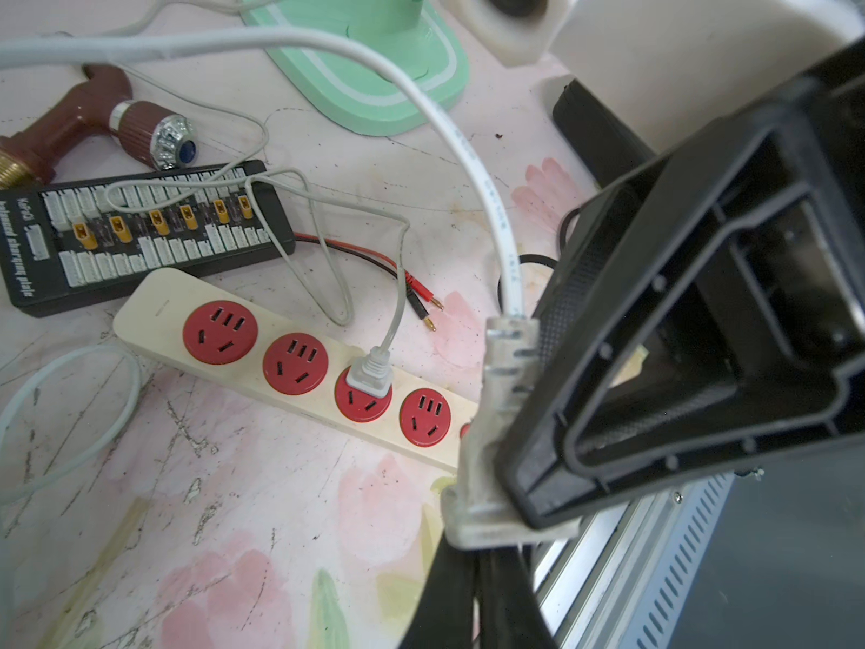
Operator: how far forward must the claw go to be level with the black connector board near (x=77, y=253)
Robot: 0.140 m
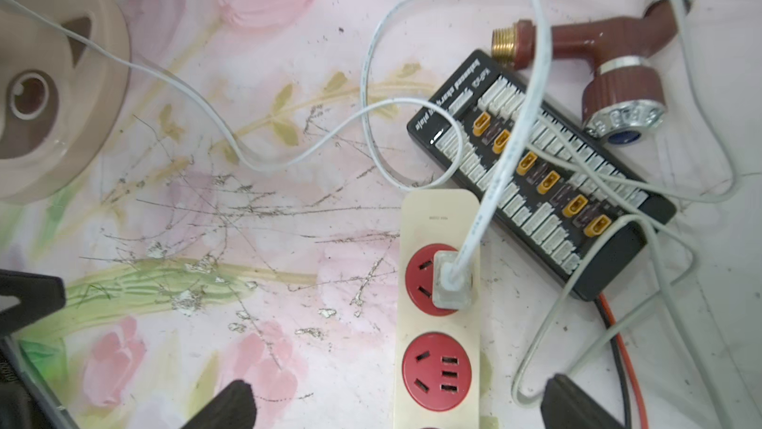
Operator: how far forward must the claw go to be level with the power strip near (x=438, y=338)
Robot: 0.062 m
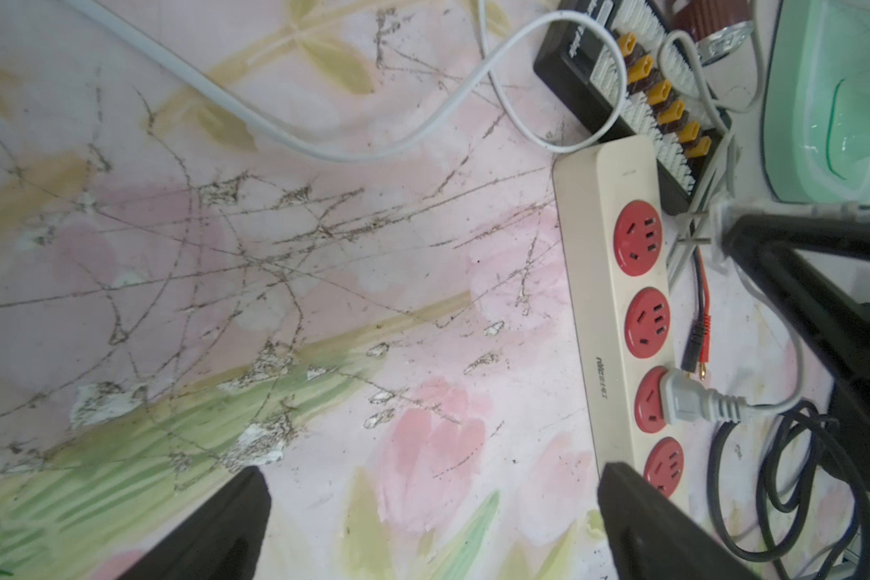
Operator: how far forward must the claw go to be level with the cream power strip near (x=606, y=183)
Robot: 0.112 m
